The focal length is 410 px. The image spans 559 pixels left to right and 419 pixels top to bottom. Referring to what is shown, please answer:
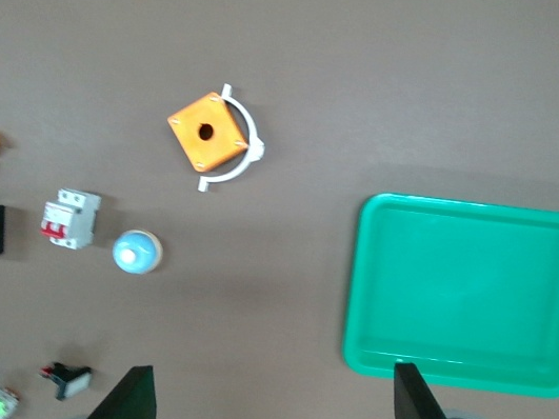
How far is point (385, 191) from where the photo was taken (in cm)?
56.8

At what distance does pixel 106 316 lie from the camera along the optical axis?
2.060 feet

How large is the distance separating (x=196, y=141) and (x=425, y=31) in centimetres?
34.1

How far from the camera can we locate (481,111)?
545mm

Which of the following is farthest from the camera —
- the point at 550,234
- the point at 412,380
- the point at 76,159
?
the point at 76,159

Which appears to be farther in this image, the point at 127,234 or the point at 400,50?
the point at 127,234

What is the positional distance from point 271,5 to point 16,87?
38.5 centimetres

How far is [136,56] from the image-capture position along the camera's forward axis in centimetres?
58.8

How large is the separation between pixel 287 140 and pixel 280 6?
7.09 inches

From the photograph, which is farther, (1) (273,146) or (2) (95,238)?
(2) (95,238)

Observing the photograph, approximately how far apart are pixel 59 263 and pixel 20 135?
7.74 inches

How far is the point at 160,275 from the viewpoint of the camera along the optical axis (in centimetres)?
61.4

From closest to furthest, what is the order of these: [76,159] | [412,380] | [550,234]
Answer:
[412,380] → [550,234] → [76,159]

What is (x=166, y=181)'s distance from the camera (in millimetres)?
600

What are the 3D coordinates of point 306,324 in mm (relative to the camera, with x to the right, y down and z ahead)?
(41, 171, 596)

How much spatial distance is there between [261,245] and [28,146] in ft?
1.22

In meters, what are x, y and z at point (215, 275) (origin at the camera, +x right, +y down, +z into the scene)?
(-0.094, 0.098, 0.605)

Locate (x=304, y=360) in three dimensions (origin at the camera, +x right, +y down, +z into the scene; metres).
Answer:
(0.038, 0.227, 0.602)

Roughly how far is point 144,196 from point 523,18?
577mm

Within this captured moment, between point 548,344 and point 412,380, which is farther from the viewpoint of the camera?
point 548,344

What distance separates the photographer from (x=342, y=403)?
60.1 cm

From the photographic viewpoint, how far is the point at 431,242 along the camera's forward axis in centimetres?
56.6

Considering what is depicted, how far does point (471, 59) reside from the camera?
0.54 meters
